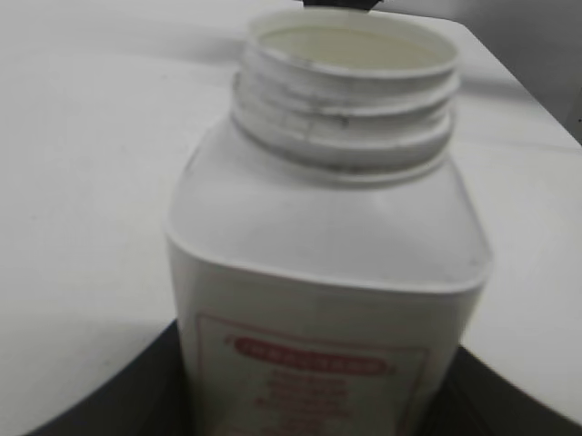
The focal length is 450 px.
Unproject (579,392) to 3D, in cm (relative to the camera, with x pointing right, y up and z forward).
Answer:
(10.7, -7.0, 16.6)

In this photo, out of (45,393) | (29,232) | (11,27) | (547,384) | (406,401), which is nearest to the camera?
(406,401)

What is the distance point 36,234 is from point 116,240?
0.114 ft

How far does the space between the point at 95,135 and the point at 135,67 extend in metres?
0.12

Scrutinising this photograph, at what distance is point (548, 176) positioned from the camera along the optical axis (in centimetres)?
29.7

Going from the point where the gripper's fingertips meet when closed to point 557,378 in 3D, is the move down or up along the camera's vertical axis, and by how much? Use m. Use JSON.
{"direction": "down", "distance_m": 0.031}

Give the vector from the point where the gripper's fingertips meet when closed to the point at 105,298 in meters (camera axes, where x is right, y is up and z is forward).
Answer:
(-0.076, -0.002, 0.058)

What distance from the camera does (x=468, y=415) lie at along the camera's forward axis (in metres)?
0.07

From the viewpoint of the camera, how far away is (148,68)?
37.6 cm

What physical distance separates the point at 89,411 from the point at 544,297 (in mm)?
199

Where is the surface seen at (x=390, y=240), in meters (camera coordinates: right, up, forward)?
(0.050, -0.018, 0.223)

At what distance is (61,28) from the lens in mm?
432

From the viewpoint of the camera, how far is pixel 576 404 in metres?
0.16

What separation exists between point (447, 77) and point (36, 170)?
1.144 feet

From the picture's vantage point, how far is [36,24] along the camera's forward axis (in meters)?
0.43

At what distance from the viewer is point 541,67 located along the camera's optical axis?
65.7cm

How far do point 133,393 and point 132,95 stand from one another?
0.950ft

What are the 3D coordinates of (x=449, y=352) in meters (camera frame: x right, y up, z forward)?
(0.032, -0.030, 0.090)

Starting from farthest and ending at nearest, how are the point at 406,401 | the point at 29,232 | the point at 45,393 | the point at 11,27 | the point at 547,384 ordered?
the point at 11,27
the point at 29,232
the point at 547,384
the point at 45,393
the point at 406,401

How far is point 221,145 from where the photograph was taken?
28.5cm

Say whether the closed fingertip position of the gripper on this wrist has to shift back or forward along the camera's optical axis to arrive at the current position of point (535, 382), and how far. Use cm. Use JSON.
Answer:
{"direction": "forward", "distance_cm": 4.8}

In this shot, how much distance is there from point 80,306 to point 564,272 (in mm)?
219

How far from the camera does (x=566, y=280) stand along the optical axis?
21.6 cm

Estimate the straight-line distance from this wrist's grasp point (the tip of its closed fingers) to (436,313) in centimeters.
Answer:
9.1

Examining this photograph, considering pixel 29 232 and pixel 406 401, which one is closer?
pixel 406 401

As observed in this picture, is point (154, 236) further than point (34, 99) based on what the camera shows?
No

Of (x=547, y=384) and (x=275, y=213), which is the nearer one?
(x=547, y=384)
